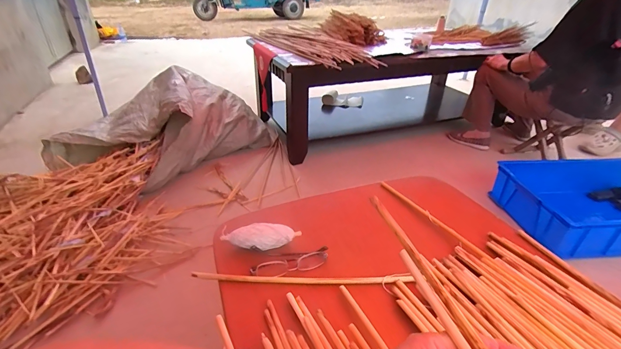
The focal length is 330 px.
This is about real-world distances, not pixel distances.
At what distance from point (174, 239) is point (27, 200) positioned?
51.0 centimetres

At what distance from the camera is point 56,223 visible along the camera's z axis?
1.000 m

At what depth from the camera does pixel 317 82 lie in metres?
1.459

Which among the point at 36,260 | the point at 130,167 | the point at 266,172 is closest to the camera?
the point at 36,260

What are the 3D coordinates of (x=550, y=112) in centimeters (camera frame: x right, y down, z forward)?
(112.2, -29.1, 151.9)

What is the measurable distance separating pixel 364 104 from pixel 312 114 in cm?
34.8

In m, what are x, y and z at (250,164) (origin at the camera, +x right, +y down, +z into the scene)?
(-0.293, -0.050, 1.597)

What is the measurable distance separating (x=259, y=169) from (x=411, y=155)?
0.799 meters

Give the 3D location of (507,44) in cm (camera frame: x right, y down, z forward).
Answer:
(112.0, -73.9, 185.4)

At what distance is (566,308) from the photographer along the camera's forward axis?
1.579ft

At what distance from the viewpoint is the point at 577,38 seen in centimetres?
134.1

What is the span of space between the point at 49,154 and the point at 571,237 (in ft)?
6.608

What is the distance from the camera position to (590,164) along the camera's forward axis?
4.768 feet

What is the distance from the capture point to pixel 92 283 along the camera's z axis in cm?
90.4

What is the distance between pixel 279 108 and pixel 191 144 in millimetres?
784

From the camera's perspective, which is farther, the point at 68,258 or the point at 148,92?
the point at 148,92

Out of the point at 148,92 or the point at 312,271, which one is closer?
the point at 312,271

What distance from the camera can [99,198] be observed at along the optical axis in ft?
3.789

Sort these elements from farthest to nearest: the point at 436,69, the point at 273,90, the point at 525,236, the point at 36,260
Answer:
the point at 273,90
the point at 436,69
the point at 36,260
the point at 525,236

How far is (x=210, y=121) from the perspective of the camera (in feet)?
4.994

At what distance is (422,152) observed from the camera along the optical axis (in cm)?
175.5

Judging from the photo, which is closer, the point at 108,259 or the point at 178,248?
the point at 108,259

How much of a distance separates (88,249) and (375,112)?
1750 mm
